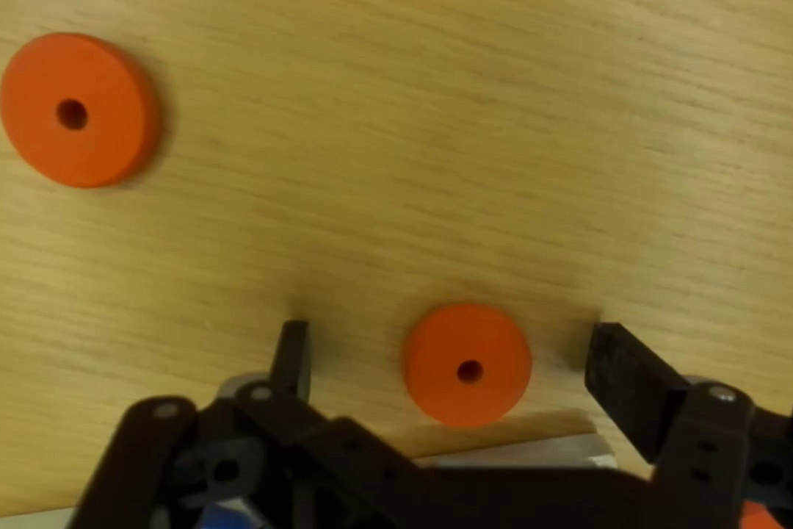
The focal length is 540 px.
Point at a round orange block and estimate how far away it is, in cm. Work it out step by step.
Location: (444, 366)
Opposite edges: (402, 364), (531, 364)
Apparent size = 531 − 402 = 129 px
True size ≈ 3.7 cm
Distance = focal length × true size / apparent size = 540 × 3.7 / 129 = 15.5 cm
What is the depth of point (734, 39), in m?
0.136
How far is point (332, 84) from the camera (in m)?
0.139
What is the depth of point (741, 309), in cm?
15.9
